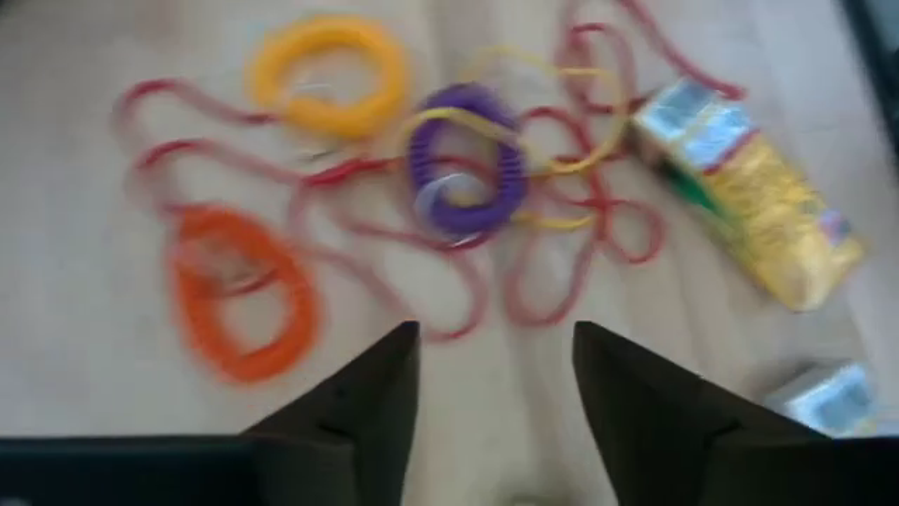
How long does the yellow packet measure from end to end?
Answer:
about 3.7 inches
